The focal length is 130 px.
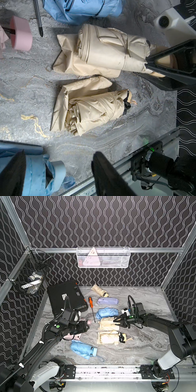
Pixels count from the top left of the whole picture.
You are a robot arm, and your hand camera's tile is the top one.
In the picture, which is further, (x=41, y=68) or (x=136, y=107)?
(x=136, y=107)

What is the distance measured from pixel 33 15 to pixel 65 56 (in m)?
0.09

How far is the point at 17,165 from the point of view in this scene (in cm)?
7.5

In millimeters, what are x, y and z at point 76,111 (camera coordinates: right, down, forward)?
(-38, 22, 237)

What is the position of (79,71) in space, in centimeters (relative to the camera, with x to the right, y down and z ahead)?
(-3.6, -4.7, 24.9)

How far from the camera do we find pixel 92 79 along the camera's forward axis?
0.31m

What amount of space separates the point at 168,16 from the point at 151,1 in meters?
0.26

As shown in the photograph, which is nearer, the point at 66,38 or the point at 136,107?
the point at 66,38

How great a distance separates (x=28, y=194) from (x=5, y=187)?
0.520 feet

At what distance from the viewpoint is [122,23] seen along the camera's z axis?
384mm

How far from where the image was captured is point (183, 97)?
0.75 metres

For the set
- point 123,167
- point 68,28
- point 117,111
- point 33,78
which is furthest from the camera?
point 123,167

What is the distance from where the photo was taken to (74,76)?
280 millimetres

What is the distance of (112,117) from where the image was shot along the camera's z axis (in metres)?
0.32

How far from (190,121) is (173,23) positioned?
568 millimetres

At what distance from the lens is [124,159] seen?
455 mm

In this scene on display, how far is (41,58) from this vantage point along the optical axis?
0.22m
